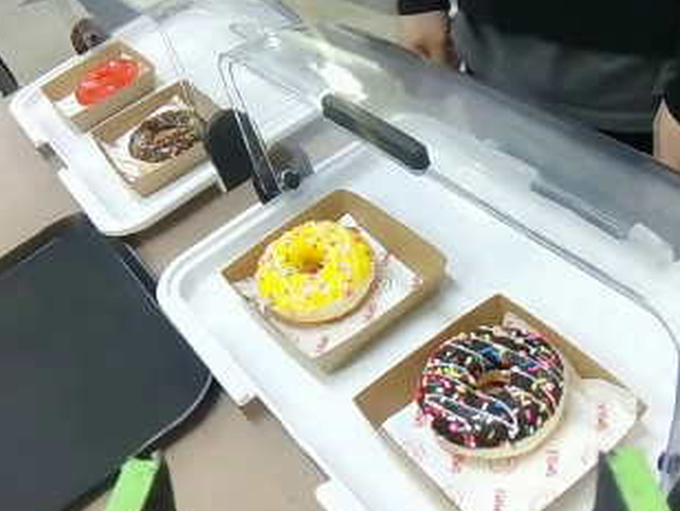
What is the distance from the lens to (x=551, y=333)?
503 mm

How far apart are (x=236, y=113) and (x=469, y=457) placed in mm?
368

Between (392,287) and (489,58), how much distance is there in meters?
0.322

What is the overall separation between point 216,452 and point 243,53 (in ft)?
0.966

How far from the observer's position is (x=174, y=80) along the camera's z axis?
0.955 meters

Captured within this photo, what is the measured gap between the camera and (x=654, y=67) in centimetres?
69.1

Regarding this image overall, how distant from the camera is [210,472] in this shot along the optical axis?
542 mm

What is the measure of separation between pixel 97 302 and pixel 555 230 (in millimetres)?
469

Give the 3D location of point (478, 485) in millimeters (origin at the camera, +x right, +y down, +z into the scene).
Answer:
(84, 141, 467)

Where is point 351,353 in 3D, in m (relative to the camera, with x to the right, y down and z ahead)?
(0.008, 0.071, 0.573)

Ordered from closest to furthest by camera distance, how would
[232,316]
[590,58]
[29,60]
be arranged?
[232,316], [590,58], [29,60]

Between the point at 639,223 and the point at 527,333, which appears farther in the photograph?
the point at 527,333

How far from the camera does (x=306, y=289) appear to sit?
594 mm

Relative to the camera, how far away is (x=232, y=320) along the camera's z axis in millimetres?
635

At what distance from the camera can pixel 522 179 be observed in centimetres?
40.6

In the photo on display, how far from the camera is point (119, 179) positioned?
2.719 ft

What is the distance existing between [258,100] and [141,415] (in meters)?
0.290

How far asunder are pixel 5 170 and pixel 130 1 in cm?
35.6

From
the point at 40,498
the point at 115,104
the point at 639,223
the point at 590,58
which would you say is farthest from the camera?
the point at 115,104

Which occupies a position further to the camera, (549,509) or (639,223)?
(549,509)

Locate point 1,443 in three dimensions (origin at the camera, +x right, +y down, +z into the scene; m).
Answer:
(-0.287, 0.161, 0.619)

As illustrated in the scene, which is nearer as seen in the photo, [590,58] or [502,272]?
[502,272]

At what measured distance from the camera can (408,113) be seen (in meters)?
0.475
